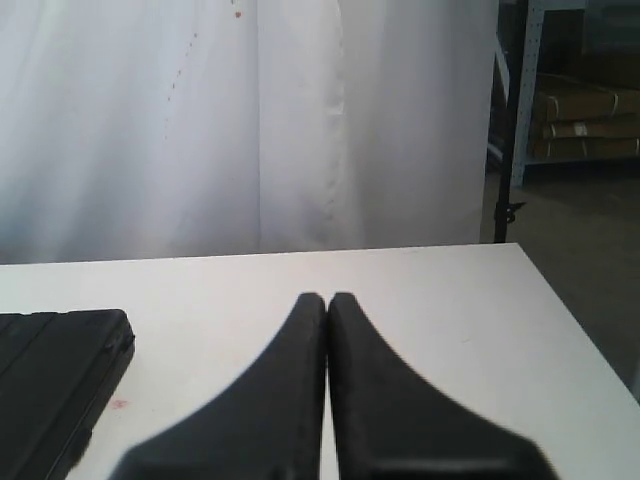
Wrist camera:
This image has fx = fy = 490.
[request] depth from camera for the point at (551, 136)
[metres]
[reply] about 2.88 meters
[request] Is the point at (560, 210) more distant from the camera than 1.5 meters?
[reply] yes
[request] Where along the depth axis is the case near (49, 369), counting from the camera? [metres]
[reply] about 0.43 meters
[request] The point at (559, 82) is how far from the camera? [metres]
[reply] about 3.12 meters
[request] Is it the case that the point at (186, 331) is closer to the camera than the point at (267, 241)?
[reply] yes
